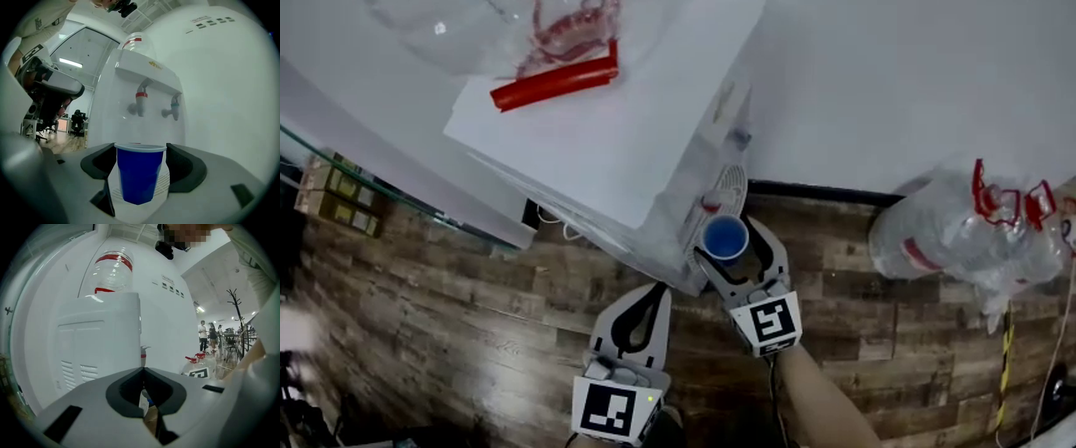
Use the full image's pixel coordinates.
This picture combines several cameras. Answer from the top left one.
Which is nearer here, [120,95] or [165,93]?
[120,95]

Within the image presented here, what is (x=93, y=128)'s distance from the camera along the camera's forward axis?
0.102 m

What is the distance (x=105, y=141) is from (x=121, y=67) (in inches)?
6.77

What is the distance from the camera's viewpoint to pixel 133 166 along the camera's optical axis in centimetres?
5.8

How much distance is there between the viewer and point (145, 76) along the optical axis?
16.6cm

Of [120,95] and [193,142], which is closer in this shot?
[120,95]

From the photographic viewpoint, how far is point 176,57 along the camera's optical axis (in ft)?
1.278

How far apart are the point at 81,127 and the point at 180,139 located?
408.1 centimetres

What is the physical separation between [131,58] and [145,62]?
46 millimetres

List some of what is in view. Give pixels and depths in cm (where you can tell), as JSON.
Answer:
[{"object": "red tap", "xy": [140, 101], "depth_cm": 12.2}, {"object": "slotted drip tray", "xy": [165, 183]}, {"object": "blue tap", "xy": [174, 108], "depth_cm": 17.3}, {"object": "cup", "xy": [140, 172], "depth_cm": 5.6}, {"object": "white water dispenser", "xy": [144, 87]}]

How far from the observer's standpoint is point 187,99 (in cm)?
30.8

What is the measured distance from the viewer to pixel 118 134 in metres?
0.137

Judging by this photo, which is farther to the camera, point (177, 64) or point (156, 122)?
point (177, 64)

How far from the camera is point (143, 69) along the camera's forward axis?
167 mm

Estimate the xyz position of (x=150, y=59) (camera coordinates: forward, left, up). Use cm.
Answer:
(19.5, -3.6, 18.2)

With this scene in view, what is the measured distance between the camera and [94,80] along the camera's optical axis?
10.485 feet

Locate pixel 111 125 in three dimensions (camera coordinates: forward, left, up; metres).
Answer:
(0.135, 0.062, -0.031)

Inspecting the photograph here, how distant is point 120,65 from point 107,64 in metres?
0.033
